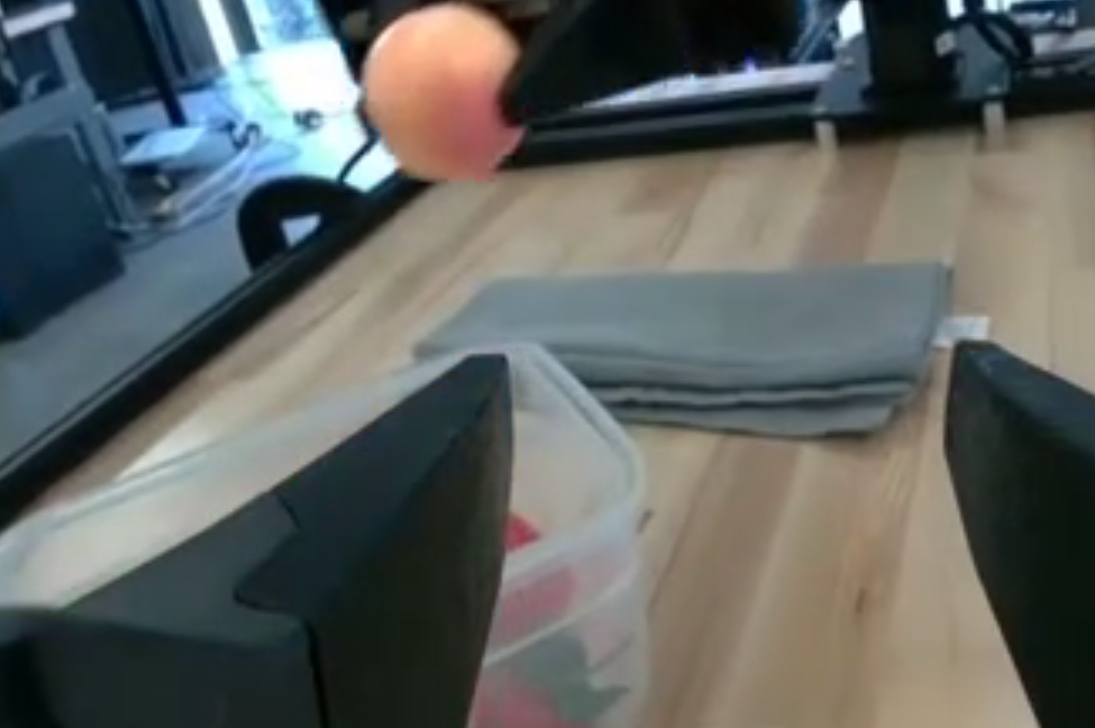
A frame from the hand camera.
What's the distance from my viewpoint to the orange ball at (443, 58)? [inches]
12.8in
What gripper opening do I need for the orange ball at (443, 58)? [inches]
1.6in
Estimate how far from the lens the grey cloth at (769, 352) is. [inches]
18.5in
